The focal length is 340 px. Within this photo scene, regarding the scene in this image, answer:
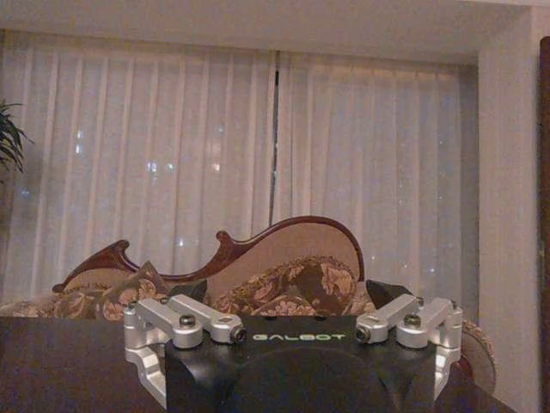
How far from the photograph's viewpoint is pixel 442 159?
2.686m

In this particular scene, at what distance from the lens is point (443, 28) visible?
2075 mm

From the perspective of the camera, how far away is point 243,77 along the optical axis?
8.623 feet

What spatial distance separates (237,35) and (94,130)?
1.279 m

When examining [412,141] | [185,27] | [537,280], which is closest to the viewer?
[537,280]

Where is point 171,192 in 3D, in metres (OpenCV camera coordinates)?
(-0.750, -0.122, 2.524)

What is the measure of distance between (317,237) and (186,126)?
1.372m

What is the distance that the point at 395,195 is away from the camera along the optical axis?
8.679ft

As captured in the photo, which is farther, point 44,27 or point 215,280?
point 44,27

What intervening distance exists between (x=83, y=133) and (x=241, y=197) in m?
1.287

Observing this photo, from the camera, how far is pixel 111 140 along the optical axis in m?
2.527

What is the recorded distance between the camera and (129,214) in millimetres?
2499

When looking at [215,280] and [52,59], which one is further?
[52,59]

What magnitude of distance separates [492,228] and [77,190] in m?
2.842

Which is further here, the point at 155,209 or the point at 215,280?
the point at 155,209

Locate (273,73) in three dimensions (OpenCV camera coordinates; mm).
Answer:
(18, -1067, 2654)

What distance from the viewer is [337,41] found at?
2333mm

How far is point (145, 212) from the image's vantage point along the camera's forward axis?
98.64 inches

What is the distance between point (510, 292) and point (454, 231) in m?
0.841

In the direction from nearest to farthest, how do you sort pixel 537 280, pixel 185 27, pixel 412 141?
pixel 537 280
pixel 185 27
pixel 412 141

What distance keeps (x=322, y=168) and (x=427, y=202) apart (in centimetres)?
87.5

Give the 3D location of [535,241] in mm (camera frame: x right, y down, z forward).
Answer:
(1358, 169, 1712)

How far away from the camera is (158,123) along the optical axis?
8.376 ft
